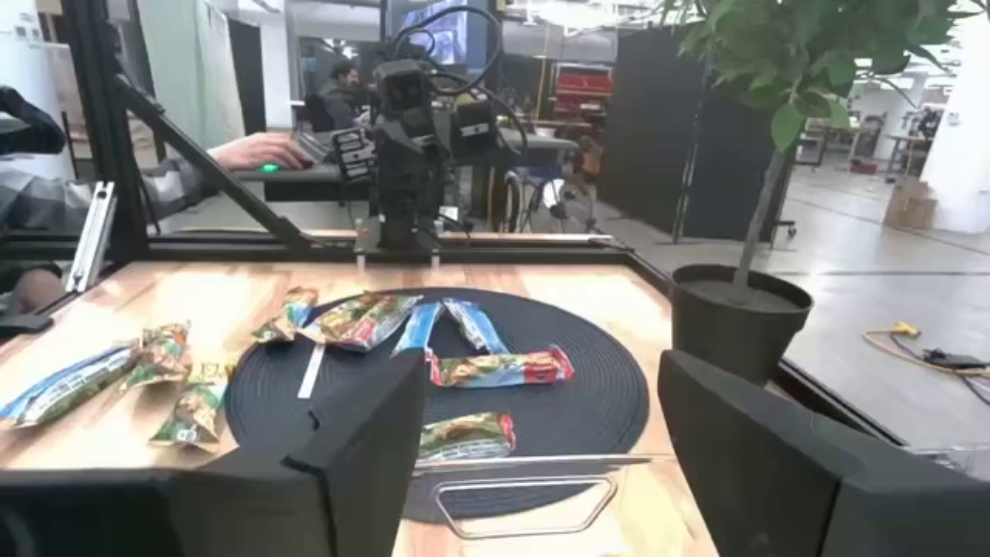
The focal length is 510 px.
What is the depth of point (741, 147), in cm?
391.0
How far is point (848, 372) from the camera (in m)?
2.292
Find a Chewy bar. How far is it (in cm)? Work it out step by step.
Location: (475, 435)
Edge pixels: (464, 416), (467, 459)
Apparent size = √((467 − 464)² + (459 − 416)²) = 43 px
Actual size ≈ 2.9 cm
Distance from the camera = focal length × actual size / apparent size = 510 × 2.9 / 43 = 34.4 cm
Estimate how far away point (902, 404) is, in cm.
206.1
